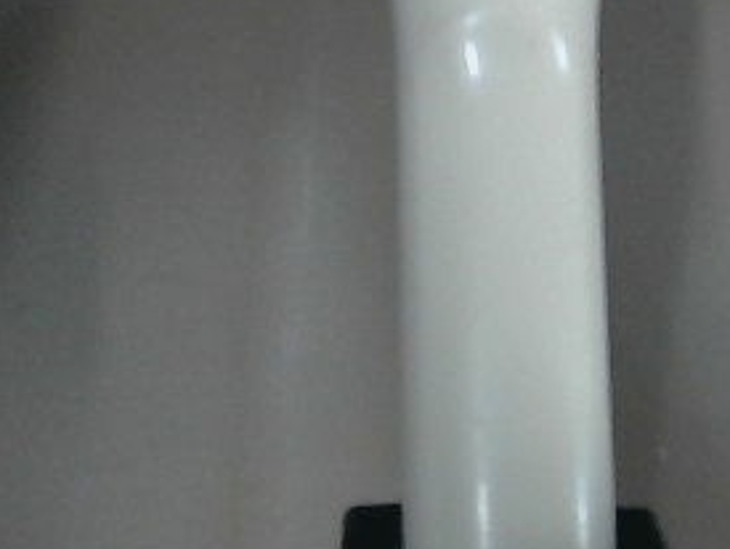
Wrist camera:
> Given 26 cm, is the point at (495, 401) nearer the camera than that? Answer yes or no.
Yes.
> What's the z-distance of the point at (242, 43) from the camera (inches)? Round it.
8
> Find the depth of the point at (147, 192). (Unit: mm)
220
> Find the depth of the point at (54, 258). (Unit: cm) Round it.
22
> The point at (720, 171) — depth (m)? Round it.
0.22
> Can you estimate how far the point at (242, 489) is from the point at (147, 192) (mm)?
59
